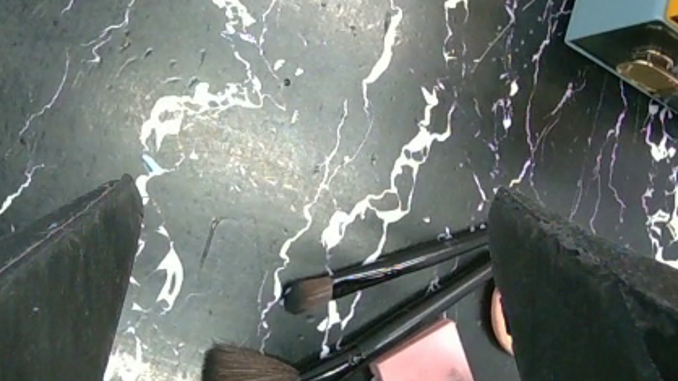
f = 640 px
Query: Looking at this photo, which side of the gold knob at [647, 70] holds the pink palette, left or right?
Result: left
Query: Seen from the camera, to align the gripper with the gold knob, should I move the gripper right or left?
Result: right
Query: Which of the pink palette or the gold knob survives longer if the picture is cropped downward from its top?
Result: the pink palette
